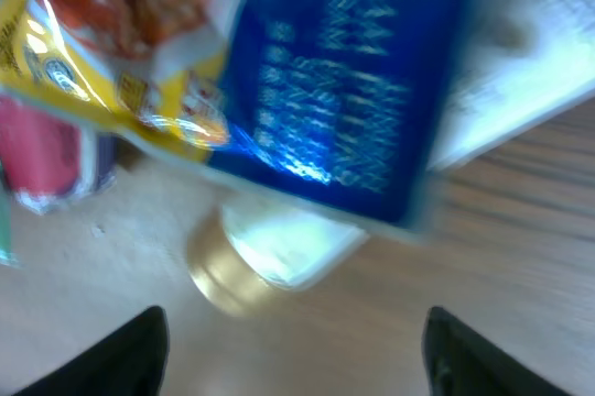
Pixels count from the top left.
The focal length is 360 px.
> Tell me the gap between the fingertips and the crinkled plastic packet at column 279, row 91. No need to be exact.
Around 7cm
